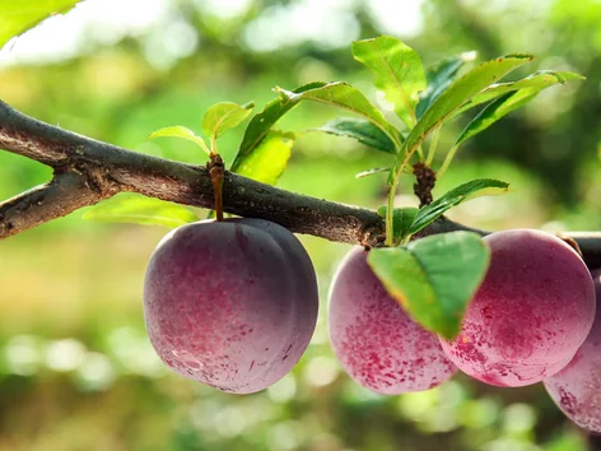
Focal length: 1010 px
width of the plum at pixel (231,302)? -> Roughly 4.9 cm
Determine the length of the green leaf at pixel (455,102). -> Roughly 4.8 cm
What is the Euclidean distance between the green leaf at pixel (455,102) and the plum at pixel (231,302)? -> Roughly 8.1 cm
